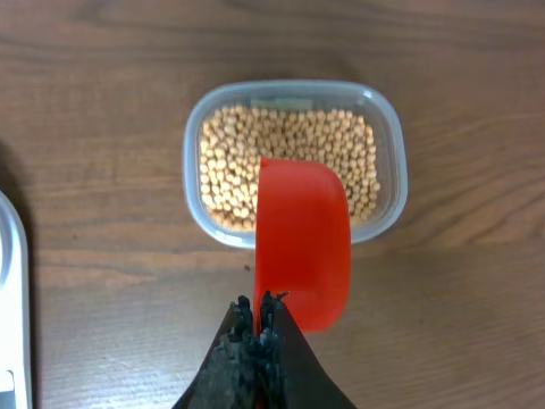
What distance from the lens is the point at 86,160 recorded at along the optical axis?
30.8 cm

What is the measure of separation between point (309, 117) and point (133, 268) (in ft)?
0.628

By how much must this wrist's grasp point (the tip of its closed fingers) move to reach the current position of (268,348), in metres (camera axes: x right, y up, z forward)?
(0.006, 0.007, -0.024)

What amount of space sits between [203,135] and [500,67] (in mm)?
318

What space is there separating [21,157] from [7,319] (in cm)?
13.4

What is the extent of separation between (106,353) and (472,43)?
1.485 feet

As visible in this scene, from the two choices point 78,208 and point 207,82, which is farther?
point 207,82

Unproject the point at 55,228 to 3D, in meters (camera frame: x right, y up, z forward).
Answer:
(-0.183, -0.021, 0.297)

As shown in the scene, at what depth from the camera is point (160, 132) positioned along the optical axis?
1.056ft

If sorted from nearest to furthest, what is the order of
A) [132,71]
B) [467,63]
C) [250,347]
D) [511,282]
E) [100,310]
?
[250,347]
[100,310]
[132,71]
[511,282]
[467,63]

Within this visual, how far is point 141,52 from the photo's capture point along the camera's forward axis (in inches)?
12.92

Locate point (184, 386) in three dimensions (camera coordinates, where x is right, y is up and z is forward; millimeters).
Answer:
(-73, -150, 298)

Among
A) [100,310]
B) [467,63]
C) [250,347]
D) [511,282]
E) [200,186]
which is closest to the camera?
[250,347]

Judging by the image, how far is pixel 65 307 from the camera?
11.43 inches

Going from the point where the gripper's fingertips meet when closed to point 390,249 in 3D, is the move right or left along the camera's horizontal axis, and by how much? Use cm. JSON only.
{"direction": "right", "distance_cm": 11.2}

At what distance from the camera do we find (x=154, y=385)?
11.58 inches

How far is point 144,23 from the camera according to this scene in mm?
332

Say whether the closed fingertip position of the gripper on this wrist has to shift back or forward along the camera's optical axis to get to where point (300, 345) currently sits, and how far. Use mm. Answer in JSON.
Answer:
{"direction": "back", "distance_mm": 23}

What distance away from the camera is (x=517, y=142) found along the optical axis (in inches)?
14.86

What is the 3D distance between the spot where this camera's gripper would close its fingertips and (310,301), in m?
0.024

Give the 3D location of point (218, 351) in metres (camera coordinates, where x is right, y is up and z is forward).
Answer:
(-0.010, -0.028, 0.069)

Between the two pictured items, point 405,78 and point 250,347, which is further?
point 405,78

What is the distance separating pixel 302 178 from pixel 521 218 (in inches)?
13.25

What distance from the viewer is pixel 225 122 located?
270mm

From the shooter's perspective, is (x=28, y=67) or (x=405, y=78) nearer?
(x=28, y=67)

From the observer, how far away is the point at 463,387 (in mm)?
336

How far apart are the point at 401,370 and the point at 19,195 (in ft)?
1.184
